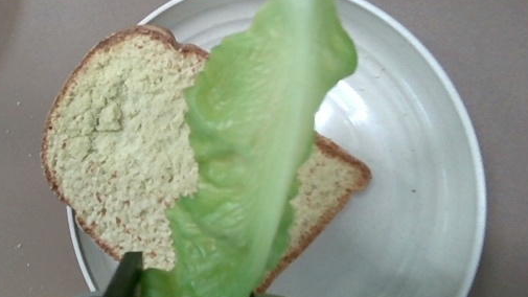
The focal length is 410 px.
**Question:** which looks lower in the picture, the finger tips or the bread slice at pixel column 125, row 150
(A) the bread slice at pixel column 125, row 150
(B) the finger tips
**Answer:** B

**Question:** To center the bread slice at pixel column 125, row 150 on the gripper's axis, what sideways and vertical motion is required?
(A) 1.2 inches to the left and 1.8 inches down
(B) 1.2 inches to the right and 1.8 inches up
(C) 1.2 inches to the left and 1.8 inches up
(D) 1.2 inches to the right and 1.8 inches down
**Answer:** C

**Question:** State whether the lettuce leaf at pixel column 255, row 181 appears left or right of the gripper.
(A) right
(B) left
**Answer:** A

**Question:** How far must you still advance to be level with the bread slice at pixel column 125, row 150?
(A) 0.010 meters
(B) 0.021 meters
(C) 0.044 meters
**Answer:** C

